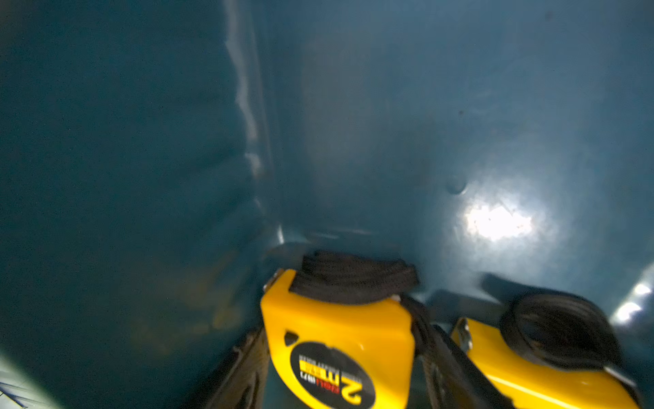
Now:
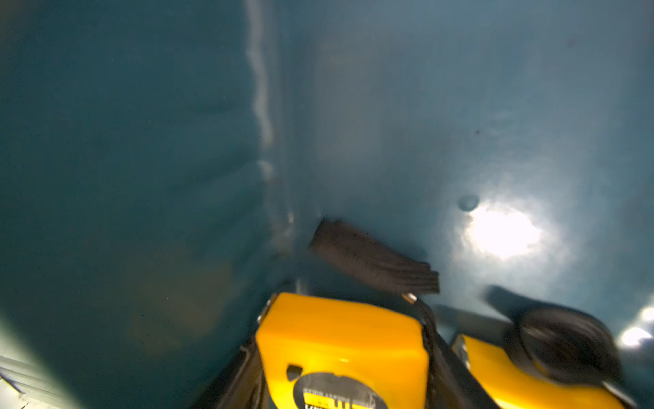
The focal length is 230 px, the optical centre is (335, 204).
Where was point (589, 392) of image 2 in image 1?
[590, 375]
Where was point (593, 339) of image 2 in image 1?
[588, 322]
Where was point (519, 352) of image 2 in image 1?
[516, 337]
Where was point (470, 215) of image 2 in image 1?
[459, 198]
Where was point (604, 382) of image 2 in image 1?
[603, 366]
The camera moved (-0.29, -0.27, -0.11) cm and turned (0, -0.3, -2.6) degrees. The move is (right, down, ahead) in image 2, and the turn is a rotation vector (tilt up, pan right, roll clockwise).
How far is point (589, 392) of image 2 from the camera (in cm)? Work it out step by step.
In image 1: (590, 375)
Lens distortion: small, but non-square pixels can throw off triangulation
Depth ≈ 7.5 cm
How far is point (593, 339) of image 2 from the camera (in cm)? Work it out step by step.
In image 1: (588, 322)
Lens distortion: small, but non-square pixels can throw off triangulation
Depth ≈ 7.2 cm
